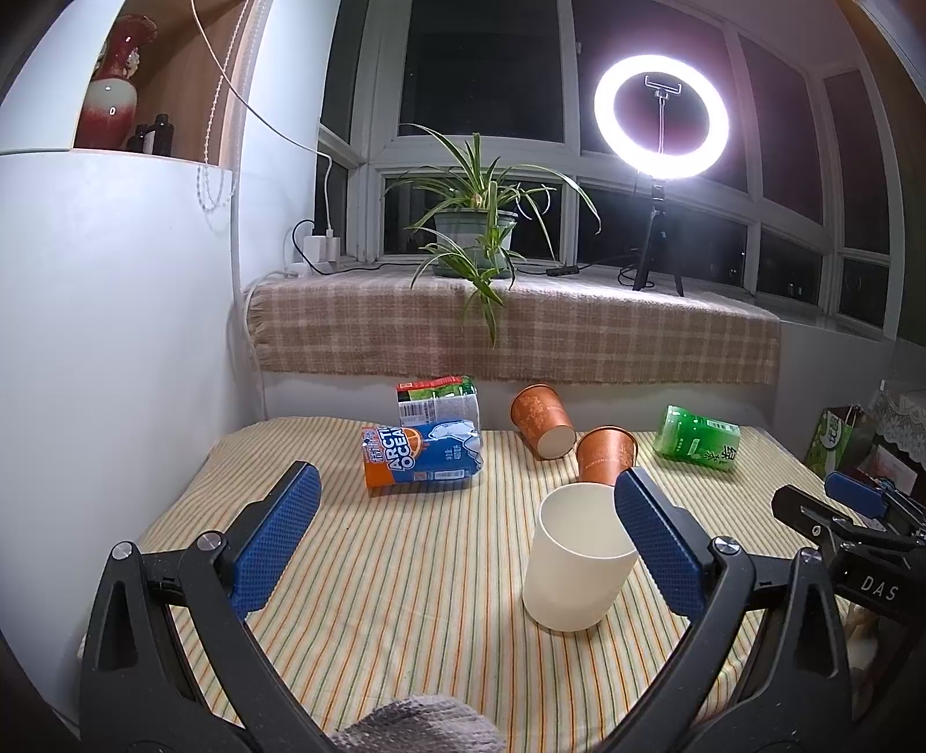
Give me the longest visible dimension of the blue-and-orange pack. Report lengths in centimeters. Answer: 11.8 cm.
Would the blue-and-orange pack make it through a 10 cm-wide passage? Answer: Yes.
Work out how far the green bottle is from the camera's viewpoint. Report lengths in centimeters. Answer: 38.6 cm.
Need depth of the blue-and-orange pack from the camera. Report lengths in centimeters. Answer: 35.0 cm.
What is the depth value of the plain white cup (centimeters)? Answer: 17.1 cm.
